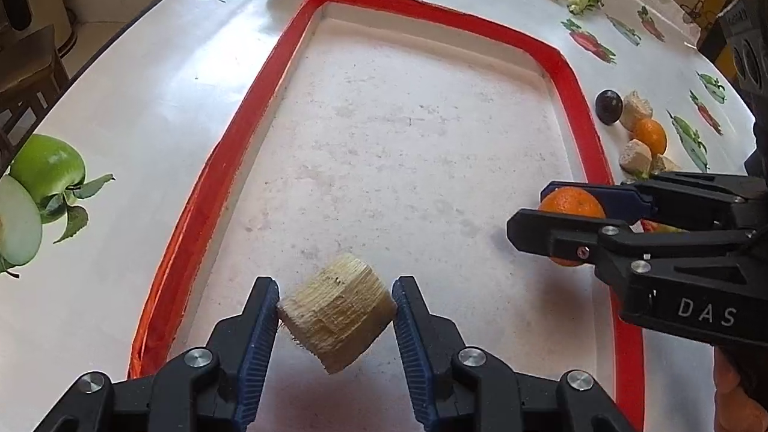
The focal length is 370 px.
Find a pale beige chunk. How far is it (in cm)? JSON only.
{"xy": [344, 308], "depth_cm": 10.5}
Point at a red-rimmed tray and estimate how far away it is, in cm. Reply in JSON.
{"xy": [190, 257], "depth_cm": 13.5}
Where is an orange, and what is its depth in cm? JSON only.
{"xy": [568, 200], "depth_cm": 14.5}
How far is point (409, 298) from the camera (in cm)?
10.7
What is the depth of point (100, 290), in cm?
13.7
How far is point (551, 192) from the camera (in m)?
0.156
